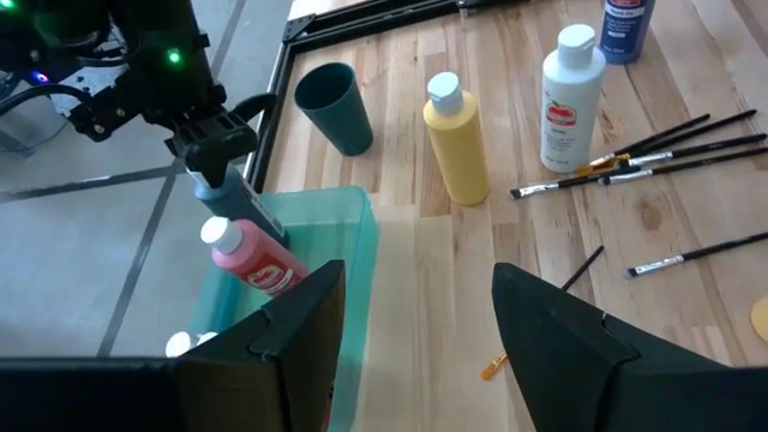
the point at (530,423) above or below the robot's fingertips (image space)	below
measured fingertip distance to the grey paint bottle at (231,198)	34cm
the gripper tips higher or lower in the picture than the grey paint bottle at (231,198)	lower
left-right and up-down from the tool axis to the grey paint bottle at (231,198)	left: 17cm / down: 6cm
